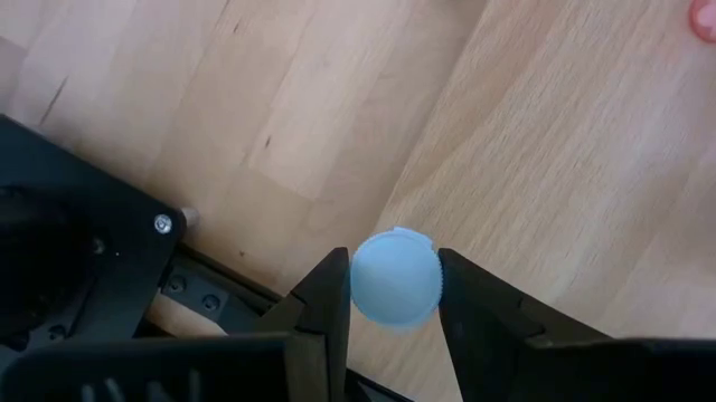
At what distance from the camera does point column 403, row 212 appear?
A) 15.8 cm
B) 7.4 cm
A
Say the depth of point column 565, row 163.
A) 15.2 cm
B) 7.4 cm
A
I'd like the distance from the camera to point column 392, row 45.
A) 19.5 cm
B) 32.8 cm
A
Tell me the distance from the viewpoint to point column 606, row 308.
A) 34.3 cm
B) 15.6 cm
B
